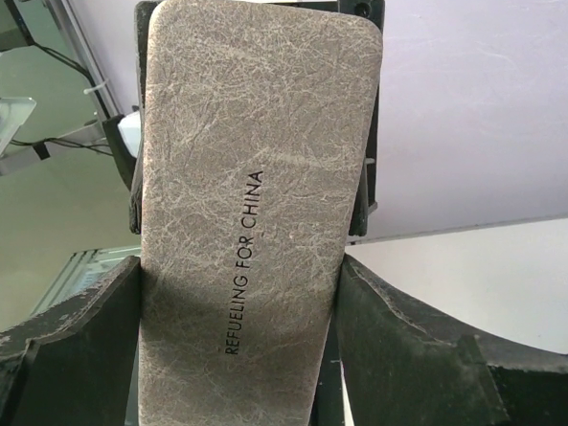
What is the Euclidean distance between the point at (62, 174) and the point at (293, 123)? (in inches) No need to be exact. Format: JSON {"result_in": 41}
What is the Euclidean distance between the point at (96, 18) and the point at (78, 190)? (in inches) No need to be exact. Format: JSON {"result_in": 20}
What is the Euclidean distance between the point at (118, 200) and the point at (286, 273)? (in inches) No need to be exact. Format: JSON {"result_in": 39}
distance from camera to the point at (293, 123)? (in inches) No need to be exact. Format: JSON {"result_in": 5}
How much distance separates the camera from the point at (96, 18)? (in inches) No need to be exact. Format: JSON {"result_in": 26}
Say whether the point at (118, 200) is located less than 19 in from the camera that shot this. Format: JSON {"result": false}
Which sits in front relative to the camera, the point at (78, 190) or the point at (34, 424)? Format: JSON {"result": "point at (34, 424)"}
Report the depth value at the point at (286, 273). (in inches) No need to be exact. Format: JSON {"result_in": 5}
